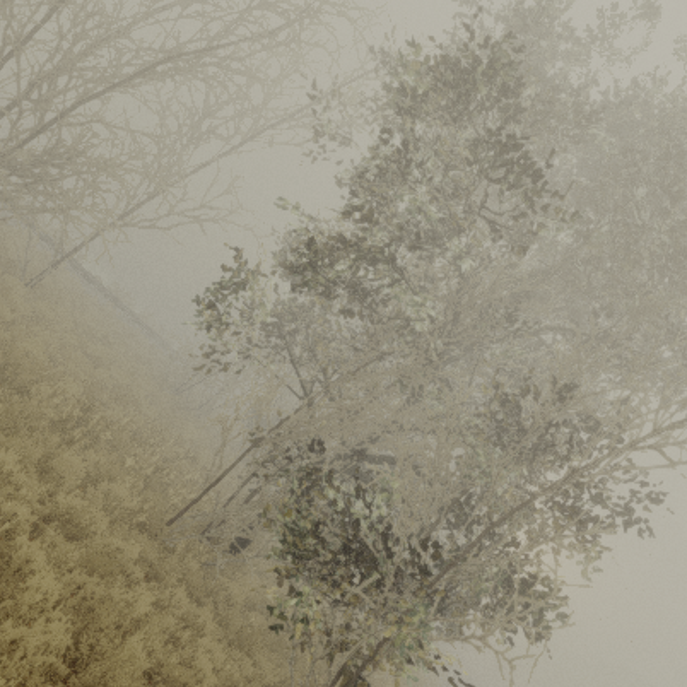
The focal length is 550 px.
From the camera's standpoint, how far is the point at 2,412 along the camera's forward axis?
885 centimetres

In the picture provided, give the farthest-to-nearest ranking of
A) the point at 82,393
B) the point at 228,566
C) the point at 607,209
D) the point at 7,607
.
the point at 82,393
the point at 607,209
the point at 228,566
the point at 7,607

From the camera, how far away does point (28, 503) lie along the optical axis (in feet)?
24.9

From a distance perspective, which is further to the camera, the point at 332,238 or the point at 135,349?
the point at 135,349

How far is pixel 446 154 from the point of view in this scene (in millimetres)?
9034

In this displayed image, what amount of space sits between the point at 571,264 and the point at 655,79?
4514 millimetres

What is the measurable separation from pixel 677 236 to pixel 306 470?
8.63 meters

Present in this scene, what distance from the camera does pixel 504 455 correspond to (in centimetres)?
993

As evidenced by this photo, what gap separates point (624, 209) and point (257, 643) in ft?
37.6

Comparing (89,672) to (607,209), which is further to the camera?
(607,209)

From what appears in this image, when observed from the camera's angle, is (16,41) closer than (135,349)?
Yes

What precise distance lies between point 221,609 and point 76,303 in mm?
17764

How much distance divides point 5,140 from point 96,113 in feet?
6.80

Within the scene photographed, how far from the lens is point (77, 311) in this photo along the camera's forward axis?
2170cm

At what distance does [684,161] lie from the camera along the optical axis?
11.6 meters

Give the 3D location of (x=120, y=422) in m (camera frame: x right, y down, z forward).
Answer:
(-5.50, 2.07, 14.25)

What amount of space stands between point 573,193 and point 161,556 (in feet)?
41.5

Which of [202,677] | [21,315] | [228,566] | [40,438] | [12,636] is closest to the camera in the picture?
[12,636]

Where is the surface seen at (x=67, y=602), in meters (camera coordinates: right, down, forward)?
(-3.09, 2.96, 6.31)

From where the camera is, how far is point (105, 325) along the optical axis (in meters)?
25.8

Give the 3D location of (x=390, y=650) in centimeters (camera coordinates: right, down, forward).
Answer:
(76, 487, 821)

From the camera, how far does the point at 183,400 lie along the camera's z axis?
91.4ft

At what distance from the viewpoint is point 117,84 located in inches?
567
